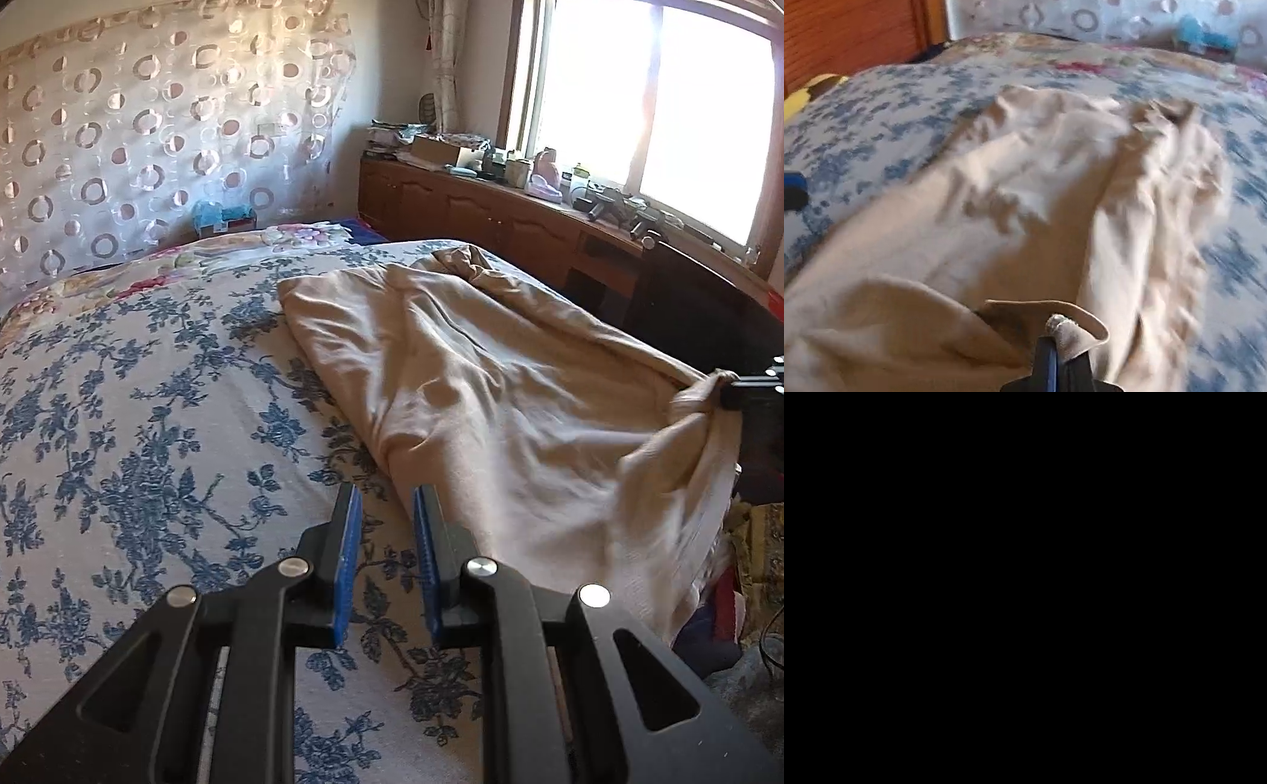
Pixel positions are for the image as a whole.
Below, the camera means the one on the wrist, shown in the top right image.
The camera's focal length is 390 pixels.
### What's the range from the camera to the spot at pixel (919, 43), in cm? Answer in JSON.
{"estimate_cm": 146.5}

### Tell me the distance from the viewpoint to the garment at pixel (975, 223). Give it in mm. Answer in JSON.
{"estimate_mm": 254}

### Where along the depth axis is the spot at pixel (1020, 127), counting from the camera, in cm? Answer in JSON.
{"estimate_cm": 34.9}

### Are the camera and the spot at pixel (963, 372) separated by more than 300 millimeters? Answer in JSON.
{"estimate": false}

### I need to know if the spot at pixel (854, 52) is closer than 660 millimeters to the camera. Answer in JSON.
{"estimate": false}

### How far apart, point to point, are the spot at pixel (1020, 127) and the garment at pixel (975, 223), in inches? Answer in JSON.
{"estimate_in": 5.0}

